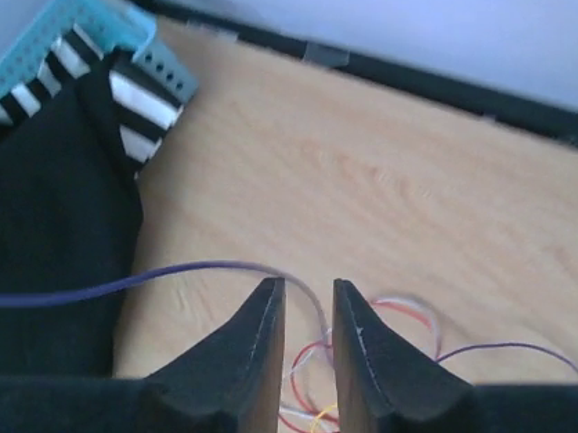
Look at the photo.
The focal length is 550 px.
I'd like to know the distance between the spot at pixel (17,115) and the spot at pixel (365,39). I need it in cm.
About 42.4 cm apart.
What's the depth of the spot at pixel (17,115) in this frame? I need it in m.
Somewhere near 0.655 m.
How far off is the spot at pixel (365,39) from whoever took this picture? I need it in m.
0.484 m, roughly.
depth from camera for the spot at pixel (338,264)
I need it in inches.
16.3 in.
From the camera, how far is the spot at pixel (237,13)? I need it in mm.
Depth: 614 mm.
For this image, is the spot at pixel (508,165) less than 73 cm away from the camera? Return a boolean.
True
